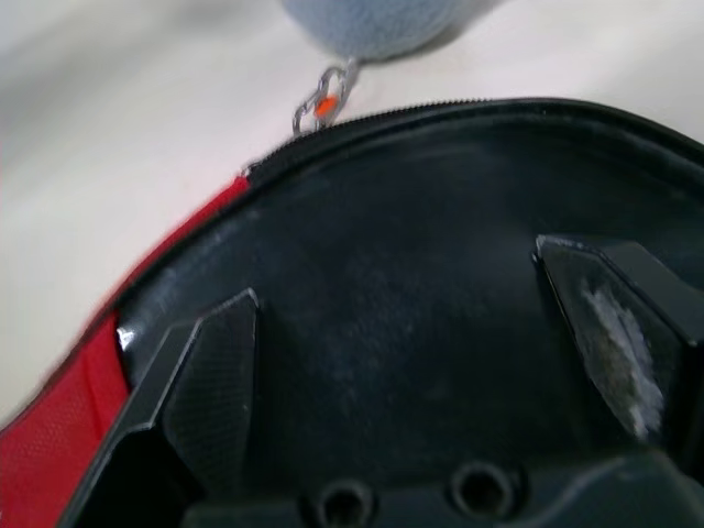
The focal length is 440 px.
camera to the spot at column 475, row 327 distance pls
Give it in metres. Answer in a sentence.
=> The estimated depth of the spot at column 475, row 327 from the camera is 0.092 metres.
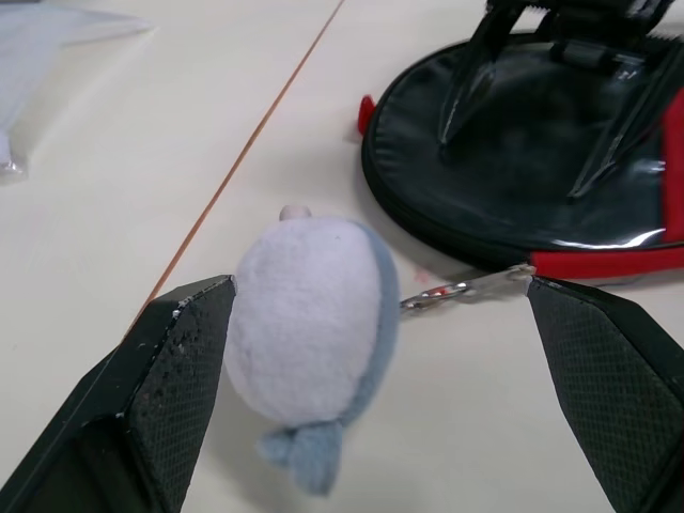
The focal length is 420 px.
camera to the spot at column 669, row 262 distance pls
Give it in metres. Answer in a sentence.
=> The estimated depth of the spot at column 669, row 262 from the camera is 0.178 metres.
